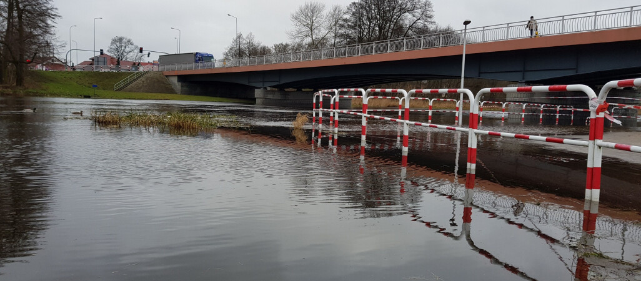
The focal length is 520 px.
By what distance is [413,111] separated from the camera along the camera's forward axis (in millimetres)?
46438

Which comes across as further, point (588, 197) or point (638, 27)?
point (638, 27)

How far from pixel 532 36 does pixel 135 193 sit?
2752 cm

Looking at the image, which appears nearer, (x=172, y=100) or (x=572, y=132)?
(x=572, y=132)

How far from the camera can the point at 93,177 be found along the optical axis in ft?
21.2

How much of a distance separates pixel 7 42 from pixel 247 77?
23.0 metres

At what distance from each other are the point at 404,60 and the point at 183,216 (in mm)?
34126

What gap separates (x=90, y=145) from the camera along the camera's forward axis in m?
10.1

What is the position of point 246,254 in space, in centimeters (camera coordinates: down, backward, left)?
(76, -348, 49)

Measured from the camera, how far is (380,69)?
3956 centimetres

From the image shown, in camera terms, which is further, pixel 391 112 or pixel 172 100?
pixel 172 100

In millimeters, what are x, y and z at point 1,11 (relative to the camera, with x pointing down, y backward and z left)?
(-12042, -48844, 29769)

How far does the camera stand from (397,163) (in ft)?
28.4

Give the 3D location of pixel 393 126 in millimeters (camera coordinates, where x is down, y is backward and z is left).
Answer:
(-549, -20422, -2840)

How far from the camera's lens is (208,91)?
7344 centimetres

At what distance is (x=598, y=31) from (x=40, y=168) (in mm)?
26146

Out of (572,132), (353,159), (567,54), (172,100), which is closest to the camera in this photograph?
(353,159)

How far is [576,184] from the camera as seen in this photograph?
23.0ft

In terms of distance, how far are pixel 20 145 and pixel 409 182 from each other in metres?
7.26

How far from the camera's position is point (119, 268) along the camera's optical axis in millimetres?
3162

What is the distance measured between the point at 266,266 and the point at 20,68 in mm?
56987

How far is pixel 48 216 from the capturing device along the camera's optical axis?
173 inches

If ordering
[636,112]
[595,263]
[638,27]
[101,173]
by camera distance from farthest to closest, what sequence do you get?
[636,112], [638,27], [101,173], [595,263]
